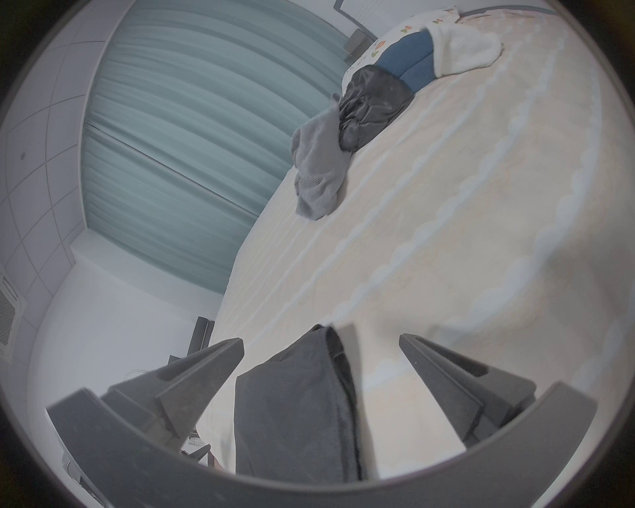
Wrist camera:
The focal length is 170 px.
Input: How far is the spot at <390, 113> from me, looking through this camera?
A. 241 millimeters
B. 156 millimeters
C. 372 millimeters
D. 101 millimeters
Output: A
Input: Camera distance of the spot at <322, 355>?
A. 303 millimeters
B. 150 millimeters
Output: B
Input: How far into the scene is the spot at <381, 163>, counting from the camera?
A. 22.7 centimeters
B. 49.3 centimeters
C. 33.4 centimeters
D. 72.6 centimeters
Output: A
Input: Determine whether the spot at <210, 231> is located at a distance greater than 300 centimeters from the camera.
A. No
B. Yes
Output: A
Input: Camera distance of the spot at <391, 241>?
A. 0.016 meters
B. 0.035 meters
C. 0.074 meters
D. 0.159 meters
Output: D
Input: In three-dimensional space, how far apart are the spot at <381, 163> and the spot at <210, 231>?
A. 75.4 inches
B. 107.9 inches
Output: A
